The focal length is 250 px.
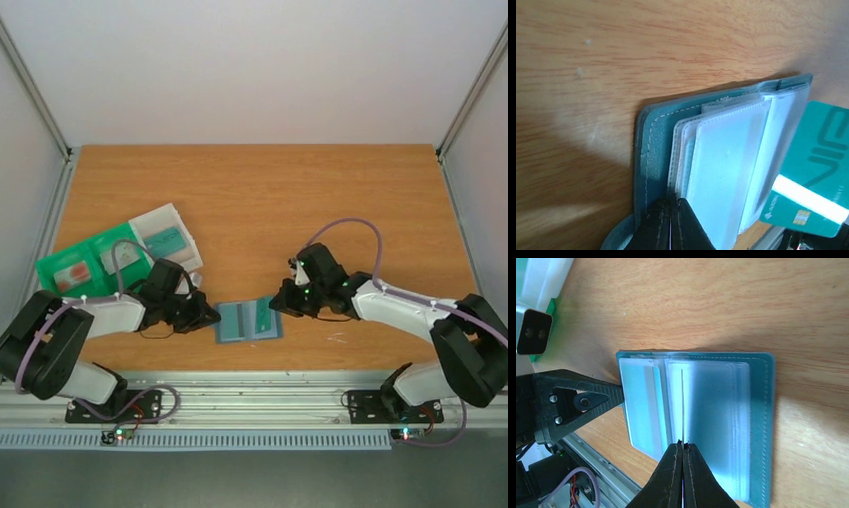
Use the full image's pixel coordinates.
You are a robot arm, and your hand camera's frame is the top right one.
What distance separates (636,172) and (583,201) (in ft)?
0.06

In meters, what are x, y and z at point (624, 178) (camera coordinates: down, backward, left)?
(0.018, -0.081, 0.019)

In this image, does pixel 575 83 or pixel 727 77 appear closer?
pixel 575 83

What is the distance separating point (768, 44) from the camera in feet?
0.42

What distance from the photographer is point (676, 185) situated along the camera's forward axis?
3.48 inches

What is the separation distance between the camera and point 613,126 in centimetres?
7.1

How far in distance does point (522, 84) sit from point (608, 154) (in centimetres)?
3.1

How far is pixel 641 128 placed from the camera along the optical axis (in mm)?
76

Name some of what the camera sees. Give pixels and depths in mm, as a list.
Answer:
- cover (652, 145): 79 mm

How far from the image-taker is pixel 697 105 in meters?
0.09

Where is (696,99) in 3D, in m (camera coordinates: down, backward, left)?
(-0.009, -0.091, -0.005)

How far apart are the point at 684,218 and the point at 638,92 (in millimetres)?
41

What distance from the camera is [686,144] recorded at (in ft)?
0.28

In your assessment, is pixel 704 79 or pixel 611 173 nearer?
pixel 611 173

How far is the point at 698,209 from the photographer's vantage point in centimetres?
10.6

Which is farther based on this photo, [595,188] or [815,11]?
[815,11]

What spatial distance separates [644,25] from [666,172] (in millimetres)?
49

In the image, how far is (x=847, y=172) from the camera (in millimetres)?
158
